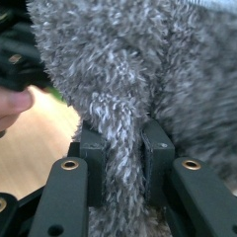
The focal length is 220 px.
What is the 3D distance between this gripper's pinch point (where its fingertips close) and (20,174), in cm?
18.9

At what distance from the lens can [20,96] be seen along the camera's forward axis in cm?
14.7

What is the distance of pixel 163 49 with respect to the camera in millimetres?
85

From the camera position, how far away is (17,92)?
144 millimetres

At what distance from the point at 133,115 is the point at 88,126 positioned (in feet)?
0.062

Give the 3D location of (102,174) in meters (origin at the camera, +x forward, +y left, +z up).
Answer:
(0.076, 0.006, -0.020)

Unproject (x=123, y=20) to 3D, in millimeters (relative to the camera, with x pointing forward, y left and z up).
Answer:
(79, -1, 36)

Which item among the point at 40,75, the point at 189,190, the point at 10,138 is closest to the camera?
the point at 189,190

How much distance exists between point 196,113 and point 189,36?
0.099 ft

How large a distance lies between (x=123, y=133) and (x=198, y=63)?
0.041m

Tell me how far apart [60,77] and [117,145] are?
36mm

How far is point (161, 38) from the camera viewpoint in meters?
0.083

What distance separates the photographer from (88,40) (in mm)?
82

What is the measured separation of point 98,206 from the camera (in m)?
0.077

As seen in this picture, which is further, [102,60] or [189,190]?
[102,60]

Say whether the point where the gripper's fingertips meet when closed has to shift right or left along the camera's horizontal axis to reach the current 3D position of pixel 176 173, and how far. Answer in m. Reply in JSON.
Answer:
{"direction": "right", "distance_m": 0.019}

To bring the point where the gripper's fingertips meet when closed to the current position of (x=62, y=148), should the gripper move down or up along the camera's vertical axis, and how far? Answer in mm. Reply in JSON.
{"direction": "down", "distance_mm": 32}

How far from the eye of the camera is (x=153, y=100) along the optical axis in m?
0.093

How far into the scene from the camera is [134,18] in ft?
0.260

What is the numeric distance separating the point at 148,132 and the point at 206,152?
0.090ft

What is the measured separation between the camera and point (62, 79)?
0.282 ft

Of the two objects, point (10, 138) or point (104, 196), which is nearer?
point (104, 196)

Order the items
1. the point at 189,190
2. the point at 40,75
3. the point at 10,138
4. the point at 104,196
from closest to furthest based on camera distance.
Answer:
the point at 189,190, the point at 104,196, the point at 40,75, the point at 10,138

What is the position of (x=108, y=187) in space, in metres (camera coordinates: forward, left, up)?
(0.079, 0.004, -0.025)

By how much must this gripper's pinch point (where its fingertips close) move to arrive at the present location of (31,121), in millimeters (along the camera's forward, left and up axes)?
(182, 123, 2)

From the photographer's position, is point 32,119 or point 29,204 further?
point 32,119
